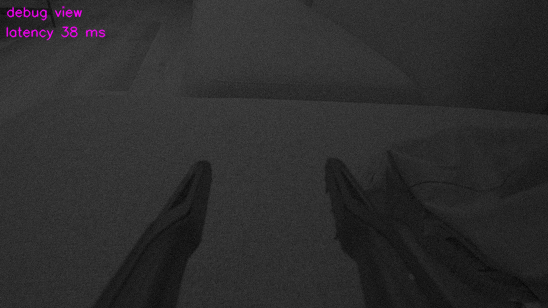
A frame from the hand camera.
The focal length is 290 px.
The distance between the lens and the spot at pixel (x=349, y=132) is 0.375 m.
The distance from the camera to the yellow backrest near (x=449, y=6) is 0.667 m.
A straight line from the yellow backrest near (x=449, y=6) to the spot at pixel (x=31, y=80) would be 1.533 m long.
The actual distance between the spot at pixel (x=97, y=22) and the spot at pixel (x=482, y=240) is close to 2.435 m.
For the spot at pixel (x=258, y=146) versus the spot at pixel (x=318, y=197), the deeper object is the spot at pixel (x=258, y=146).
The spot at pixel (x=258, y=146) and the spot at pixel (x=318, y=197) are 0.096 m apart.
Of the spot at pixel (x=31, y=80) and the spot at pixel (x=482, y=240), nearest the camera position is the spot at pixel (x=482, y=240).
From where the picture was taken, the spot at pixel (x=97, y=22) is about 1.932 m away.
